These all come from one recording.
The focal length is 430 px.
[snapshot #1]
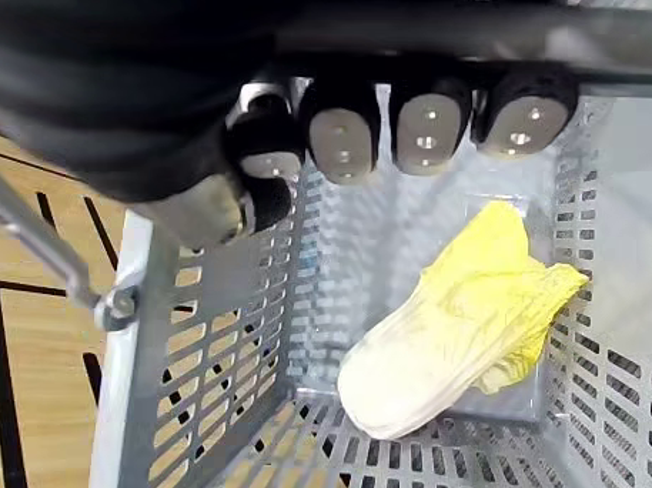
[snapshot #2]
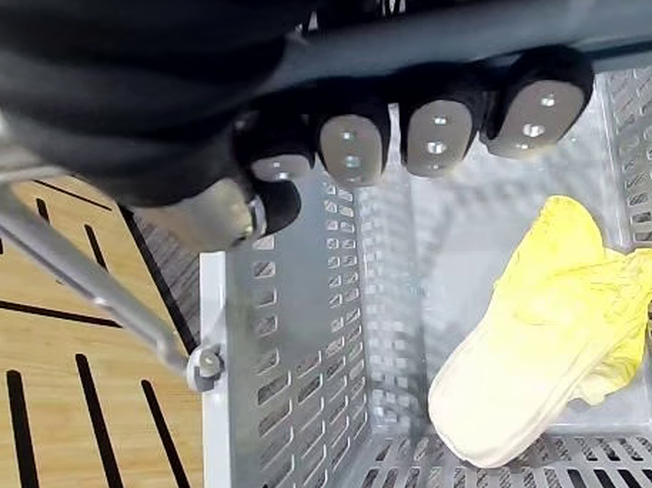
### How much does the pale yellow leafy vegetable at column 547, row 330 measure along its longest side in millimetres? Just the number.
167

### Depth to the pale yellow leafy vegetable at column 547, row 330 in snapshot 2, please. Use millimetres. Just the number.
279

